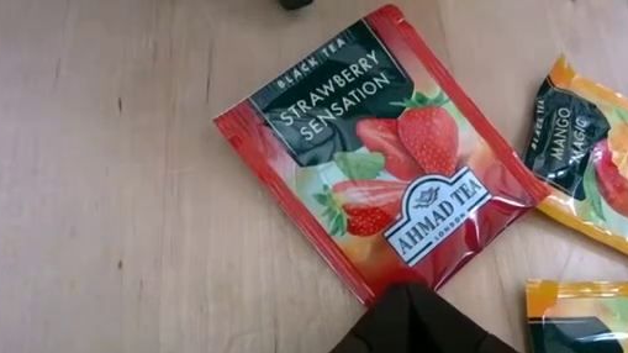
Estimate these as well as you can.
Operator: I'm wondering whether the red strawberry sachet is less wide than 20 centimeters.
Robot: yes
Operator: How far off is the red strawberry sachet from whoever took this picture in cm? A rough figure will do. Number only.
Robot: 11
